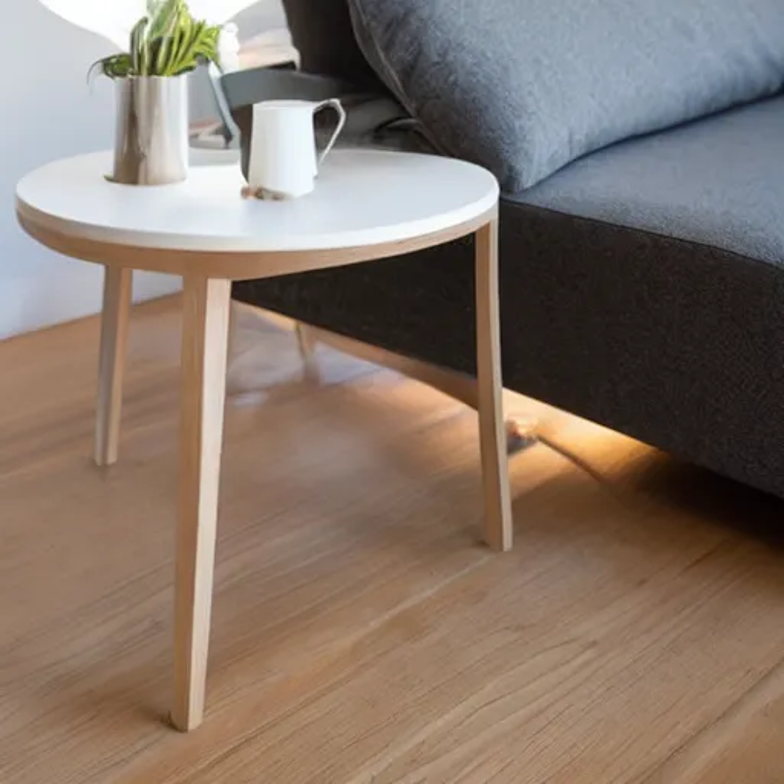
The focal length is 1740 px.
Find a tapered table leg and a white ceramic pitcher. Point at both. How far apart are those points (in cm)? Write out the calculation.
Tapered table leg: pixel (199, 489), depth ≈ 167.2 cm
White ceramic pitcher: pixel (287, 147), depth ≈ 178.4 cm
Difference in the image plane ≈ 35.3 cm
Depth difference = 178.4 - 167.2 = 11.2 cm
Distance = sqrt(difference in the image plane^2 + depth difference^2) = sqrt(35.3^2 + 11.2^2) = 37.0 cm
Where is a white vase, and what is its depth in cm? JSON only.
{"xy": [152, 130], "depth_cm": 184.7}
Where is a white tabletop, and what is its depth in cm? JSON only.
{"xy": [256, 224], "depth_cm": 168.1}
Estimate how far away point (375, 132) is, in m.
2.21
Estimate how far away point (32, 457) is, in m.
2.27
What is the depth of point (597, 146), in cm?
216.2
